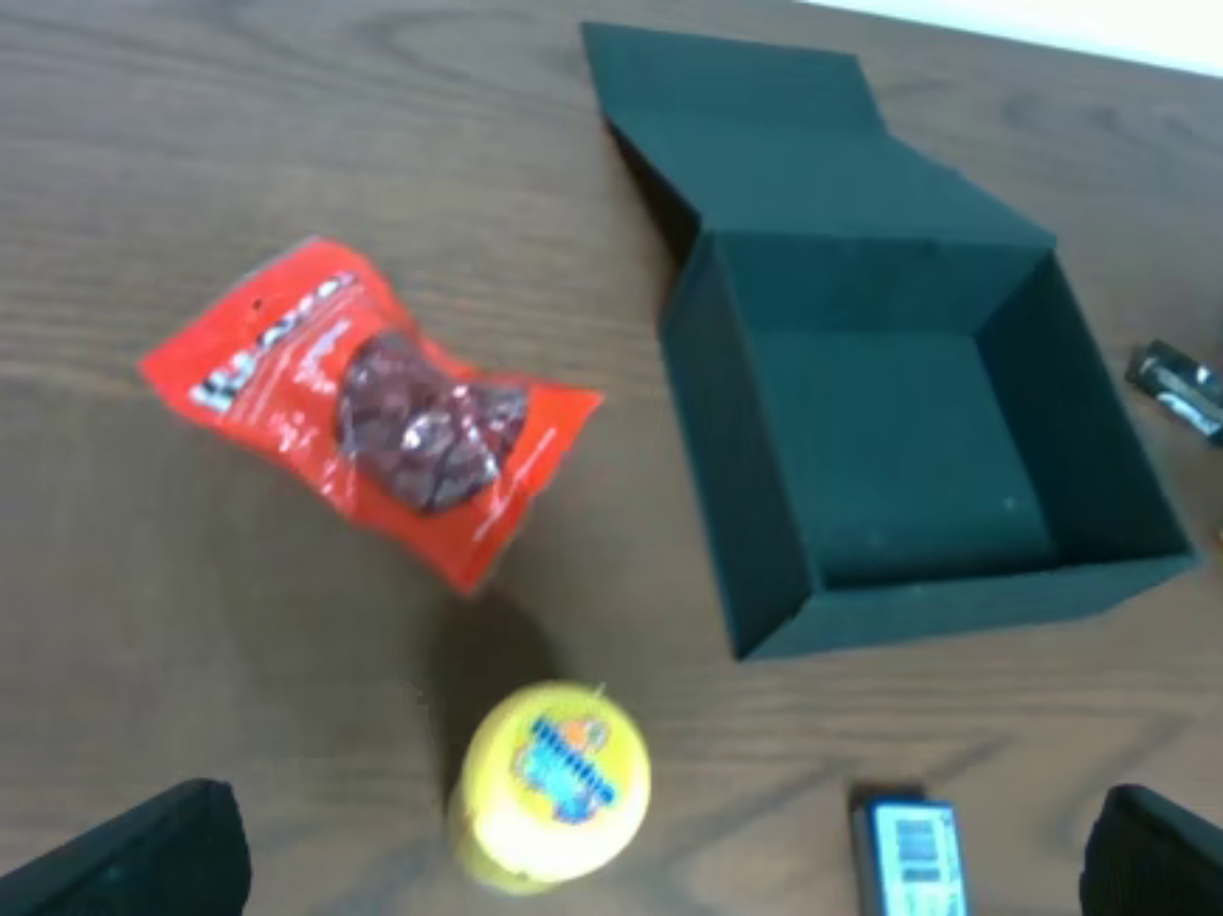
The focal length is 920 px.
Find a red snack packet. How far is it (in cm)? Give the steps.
Pixel: (429, 441)
Edges: (221, 299), (534, 495)
Size in pixels = √((534 - 221)² + (495 - 299)²) = 369 px
Physical size ≈ 15.8 cm
Distance = focal length · physical size / size in pixels = 920 · 15.8 / 369 = 39.4 cm
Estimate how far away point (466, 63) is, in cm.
52.9
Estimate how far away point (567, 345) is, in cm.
45.7
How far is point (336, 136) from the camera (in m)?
0.478
